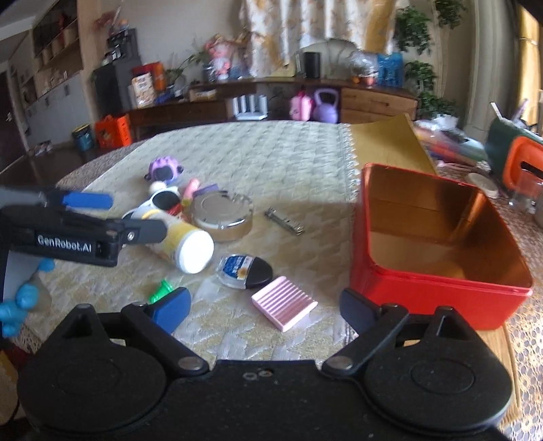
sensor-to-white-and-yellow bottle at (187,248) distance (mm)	229
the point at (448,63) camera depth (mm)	1069
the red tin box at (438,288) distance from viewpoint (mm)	152
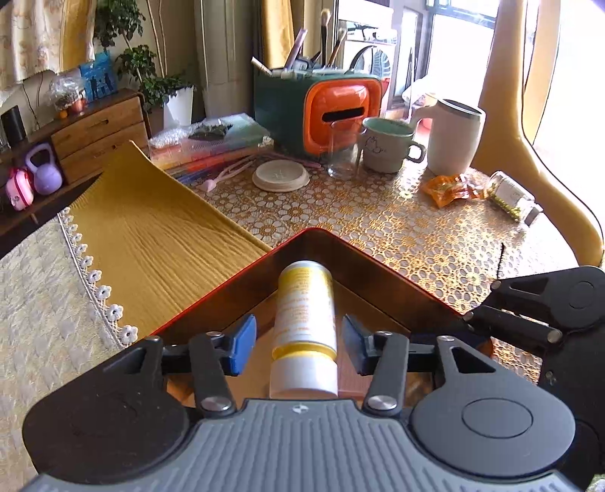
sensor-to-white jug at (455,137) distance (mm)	381
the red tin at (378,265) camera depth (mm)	215
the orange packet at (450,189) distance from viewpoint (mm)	383
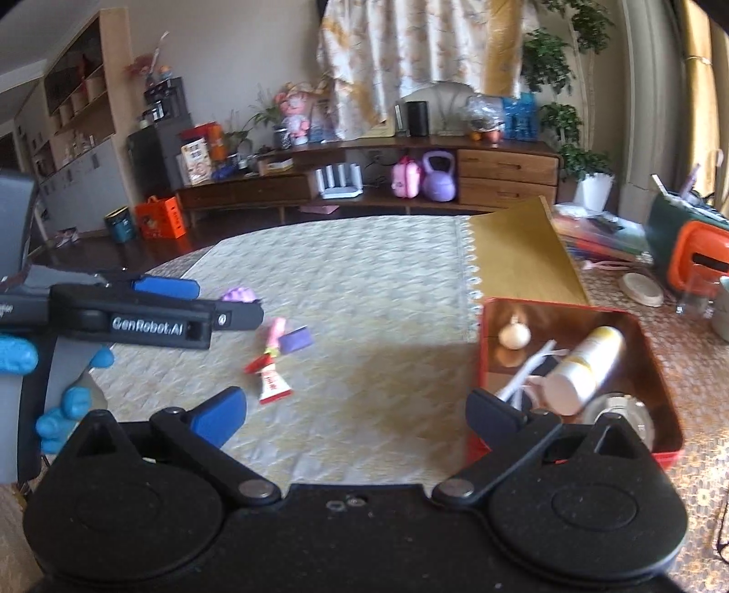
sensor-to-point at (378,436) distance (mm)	289
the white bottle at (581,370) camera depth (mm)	247
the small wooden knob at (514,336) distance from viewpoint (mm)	329
